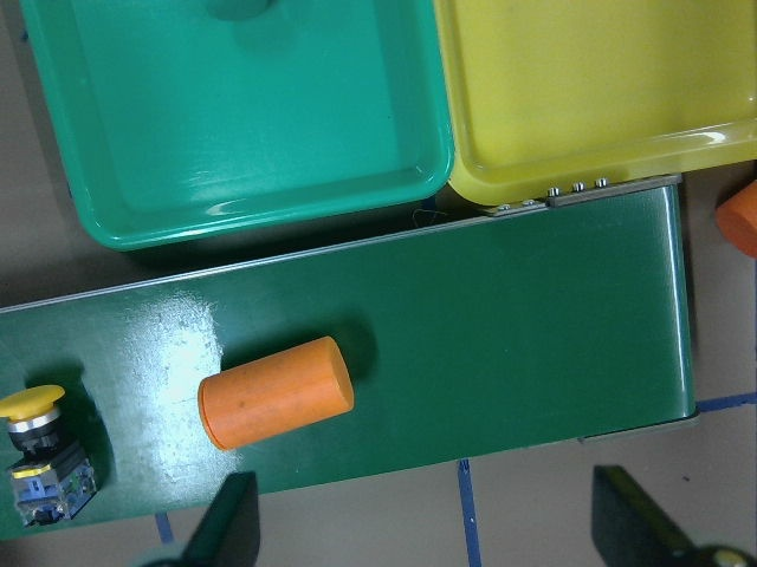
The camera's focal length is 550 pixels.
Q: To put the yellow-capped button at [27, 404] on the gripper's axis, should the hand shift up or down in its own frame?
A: Move the gripper down.
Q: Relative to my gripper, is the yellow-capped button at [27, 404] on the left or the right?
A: Looks like left.
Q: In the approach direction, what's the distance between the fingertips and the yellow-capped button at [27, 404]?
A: Roughly 154 mm.
